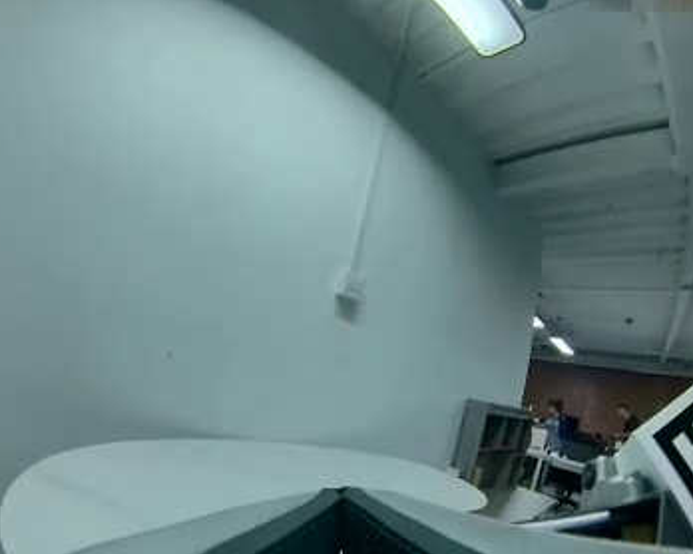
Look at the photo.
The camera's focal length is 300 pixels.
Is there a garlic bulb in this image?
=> no
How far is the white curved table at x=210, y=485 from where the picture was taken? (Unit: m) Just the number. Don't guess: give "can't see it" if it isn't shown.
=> 0.46
